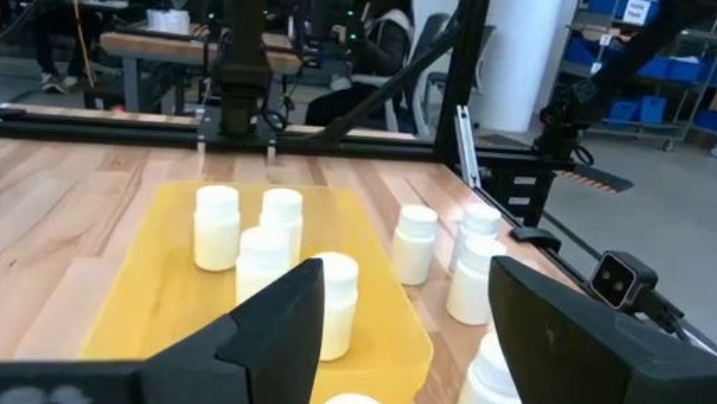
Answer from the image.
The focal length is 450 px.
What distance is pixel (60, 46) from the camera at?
379.4 cm
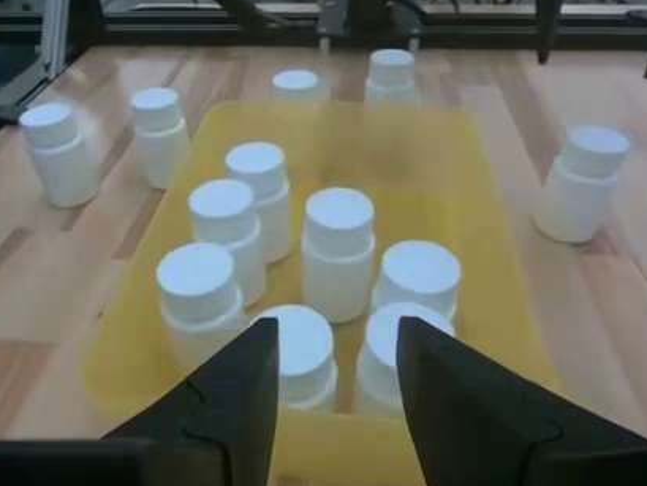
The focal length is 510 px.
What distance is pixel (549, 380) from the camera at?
19.9 cm
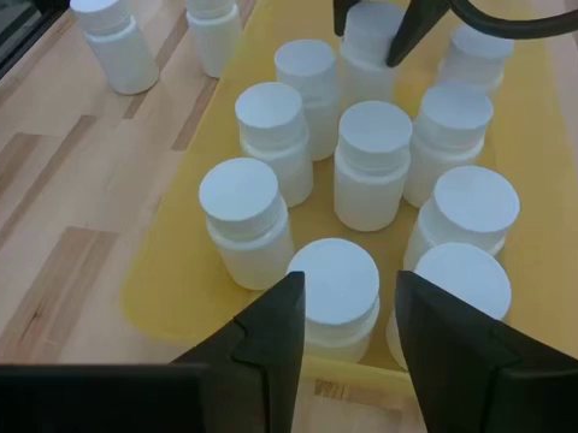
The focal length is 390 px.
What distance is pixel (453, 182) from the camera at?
16.7 cm
